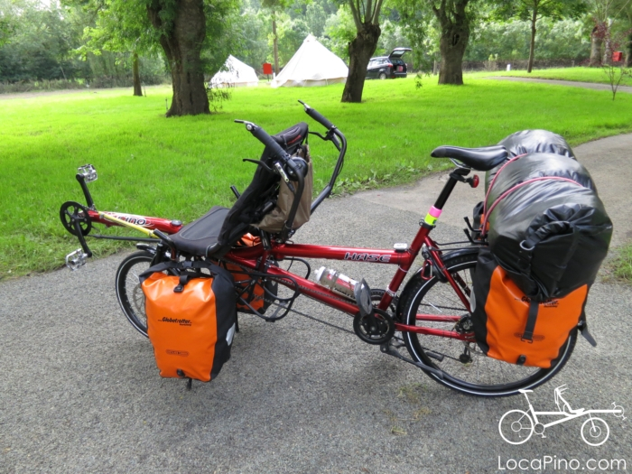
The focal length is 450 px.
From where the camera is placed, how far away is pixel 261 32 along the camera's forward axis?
62875 mm

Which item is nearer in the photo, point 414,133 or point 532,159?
point 532,159

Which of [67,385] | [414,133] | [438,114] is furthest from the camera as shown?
[438,114]

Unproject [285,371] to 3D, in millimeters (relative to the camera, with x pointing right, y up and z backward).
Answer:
(-201, -893, -3016)

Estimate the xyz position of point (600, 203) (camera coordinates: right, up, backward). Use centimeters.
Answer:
(115, 13, -183)

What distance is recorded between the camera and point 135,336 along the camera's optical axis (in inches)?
136

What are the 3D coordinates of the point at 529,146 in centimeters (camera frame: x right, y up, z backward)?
(124, 52, -263)

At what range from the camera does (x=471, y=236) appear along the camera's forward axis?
8.52ft

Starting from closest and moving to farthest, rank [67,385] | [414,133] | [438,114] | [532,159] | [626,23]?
1. [532,159]
2. [67,385]
3. [414,133]
4. [438,114]
5. [626,23]

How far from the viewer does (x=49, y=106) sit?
21438 millimetres

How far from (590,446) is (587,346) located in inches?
38.5

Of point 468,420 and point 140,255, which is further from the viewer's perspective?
point 140,255

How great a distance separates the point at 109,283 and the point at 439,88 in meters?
18.9

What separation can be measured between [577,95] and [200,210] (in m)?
16.0

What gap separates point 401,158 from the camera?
8.02 meters

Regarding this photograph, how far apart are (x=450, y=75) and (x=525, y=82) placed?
4.34 metres

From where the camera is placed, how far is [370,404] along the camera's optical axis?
8.87 feet

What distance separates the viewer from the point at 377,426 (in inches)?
100

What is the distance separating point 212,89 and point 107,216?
13.5 m

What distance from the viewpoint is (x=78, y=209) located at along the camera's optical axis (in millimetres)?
2967

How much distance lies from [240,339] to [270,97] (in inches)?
781

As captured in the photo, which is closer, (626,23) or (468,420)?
(468,420)

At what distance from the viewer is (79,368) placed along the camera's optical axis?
308cm
